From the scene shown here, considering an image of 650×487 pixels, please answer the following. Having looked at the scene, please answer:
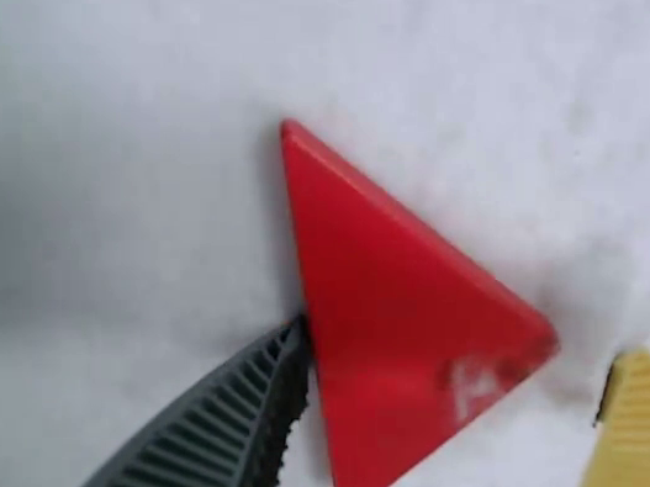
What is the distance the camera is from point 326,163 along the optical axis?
94 millimetres

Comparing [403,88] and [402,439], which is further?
[402,439]

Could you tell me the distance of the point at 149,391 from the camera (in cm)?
12.2

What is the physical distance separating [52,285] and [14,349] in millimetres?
19

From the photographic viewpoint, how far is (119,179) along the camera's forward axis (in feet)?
0.33

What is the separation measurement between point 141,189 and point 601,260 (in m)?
0.09

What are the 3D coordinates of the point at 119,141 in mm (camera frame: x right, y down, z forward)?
(-35, -17, 96)

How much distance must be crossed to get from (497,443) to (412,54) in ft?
0.30

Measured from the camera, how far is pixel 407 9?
0.09 metres

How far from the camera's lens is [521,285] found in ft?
0.36

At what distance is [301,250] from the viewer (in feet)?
0.34

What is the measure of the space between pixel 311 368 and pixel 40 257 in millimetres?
58

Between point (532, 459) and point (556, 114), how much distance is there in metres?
0.08

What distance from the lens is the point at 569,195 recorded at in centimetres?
10.1

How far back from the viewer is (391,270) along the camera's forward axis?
0.340ft

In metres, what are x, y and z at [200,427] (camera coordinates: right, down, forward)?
(-0.020, 0.030, 0.091)

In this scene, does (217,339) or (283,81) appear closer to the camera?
(283,81)

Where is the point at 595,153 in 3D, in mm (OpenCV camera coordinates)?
(47, -16, 97)

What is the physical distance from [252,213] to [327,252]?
0.01 m

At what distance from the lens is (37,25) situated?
87 mm
